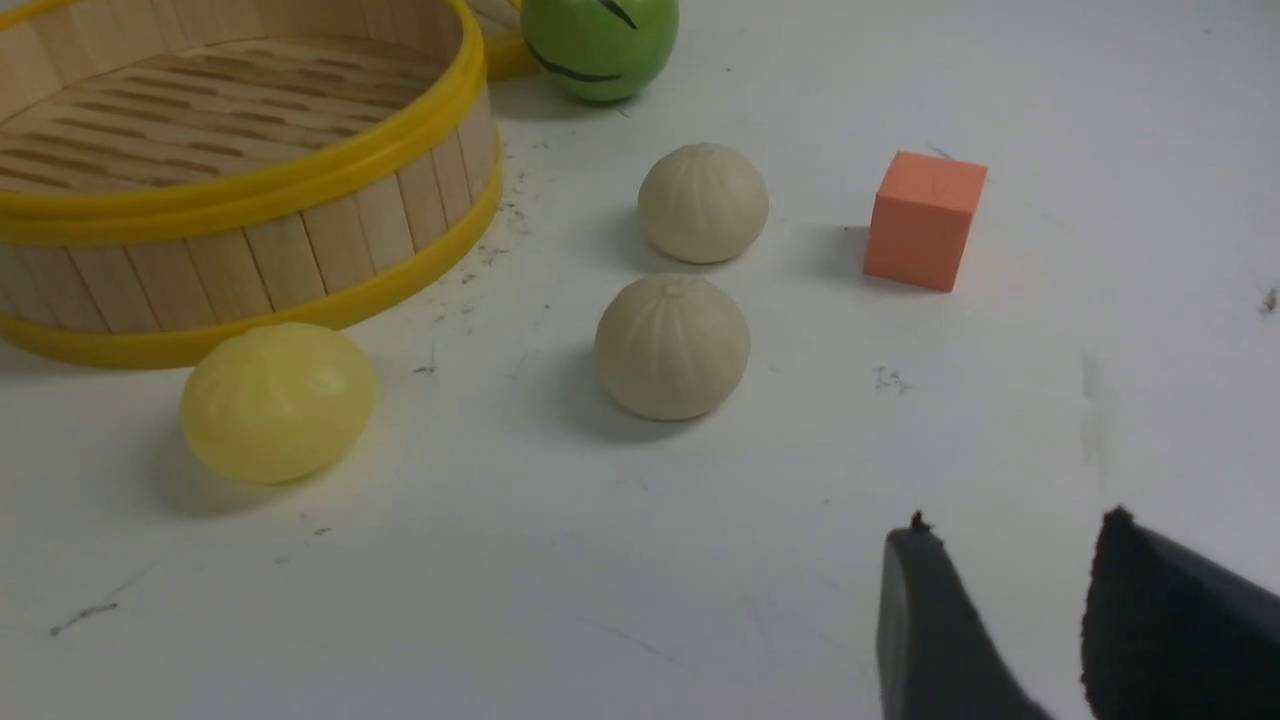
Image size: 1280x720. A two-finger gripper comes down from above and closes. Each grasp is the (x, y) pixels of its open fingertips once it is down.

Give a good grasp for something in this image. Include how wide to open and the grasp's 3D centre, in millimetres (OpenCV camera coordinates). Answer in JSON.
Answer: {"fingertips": [[610, 216], [799, 228]], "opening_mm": 75, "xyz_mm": [18, -61, 361]}

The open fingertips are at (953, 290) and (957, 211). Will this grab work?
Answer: Yes

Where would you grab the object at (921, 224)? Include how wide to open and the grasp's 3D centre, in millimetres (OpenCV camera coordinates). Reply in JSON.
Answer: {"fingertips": [[848, 229], [998, 258]], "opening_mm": 56, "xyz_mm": [100, -51, 346]}

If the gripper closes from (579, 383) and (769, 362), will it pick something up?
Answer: Yes

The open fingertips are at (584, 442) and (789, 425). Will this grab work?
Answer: No

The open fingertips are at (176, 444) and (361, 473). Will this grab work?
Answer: Yes

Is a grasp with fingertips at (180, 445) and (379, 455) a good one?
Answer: Yes

